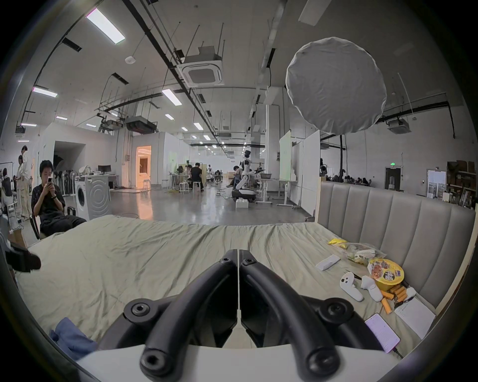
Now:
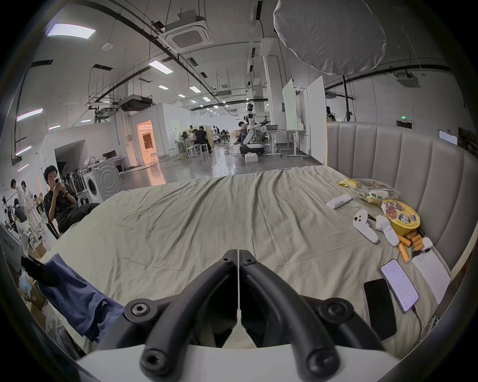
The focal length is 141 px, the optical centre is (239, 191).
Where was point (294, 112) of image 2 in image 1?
[288, 162]
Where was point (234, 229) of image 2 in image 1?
hidden
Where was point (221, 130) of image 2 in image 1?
[215, 170]
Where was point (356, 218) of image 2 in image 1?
[343, 280]
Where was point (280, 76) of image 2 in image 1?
[279, 126]
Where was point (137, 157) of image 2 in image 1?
[130, 179]
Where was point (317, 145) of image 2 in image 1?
[307, 197]
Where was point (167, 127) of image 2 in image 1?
[165, 156]
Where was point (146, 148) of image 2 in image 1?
[140, 172]
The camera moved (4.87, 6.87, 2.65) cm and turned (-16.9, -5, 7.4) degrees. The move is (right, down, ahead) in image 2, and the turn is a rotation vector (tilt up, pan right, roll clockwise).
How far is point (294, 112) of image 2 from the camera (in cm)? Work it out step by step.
Match in image 1: (288, 162)
Lens distortion: too large to triangulate
Depth ≈ 321.2 cm
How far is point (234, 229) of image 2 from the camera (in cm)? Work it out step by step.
Match in image 1: hidden, so can't triangulate
Depth ≈ 46.8 cm
